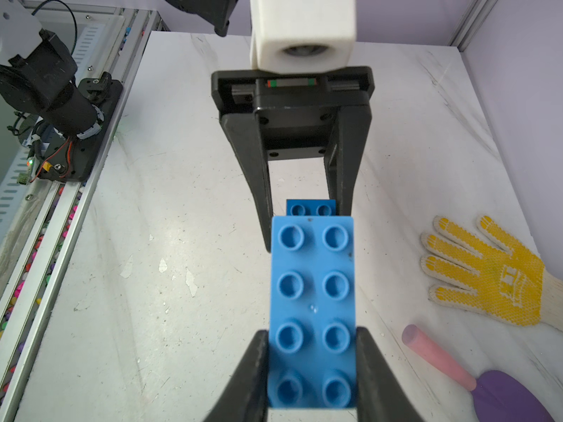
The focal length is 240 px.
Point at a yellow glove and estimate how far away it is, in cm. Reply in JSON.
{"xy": [503, 271], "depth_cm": 36.1}
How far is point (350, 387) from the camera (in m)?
0.082
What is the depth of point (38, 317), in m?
0.304
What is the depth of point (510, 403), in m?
0.295
